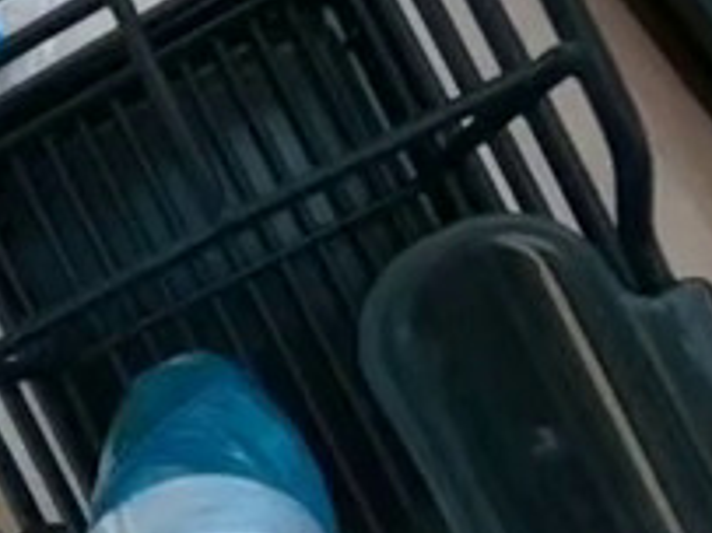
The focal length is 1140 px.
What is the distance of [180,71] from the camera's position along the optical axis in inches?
8.06

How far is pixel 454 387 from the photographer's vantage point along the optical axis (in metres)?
0.123

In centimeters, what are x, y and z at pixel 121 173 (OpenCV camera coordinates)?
(-4.2, -1.7, 20.3)

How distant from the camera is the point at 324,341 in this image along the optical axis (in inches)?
7.94

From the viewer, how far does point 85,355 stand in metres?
0.194

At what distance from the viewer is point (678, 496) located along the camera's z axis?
121 mm

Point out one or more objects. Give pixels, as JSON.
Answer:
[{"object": "toothbrushing station", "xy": [166, 163]}]

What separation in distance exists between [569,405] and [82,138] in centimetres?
11.2

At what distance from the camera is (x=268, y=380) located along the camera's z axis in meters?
0.203

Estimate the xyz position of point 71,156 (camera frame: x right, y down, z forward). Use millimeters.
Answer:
(-51, -20, 201)

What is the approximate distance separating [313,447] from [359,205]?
4.3cm

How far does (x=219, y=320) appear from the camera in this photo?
201 mm

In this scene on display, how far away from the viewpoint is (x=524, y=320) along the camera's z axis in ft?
0.401
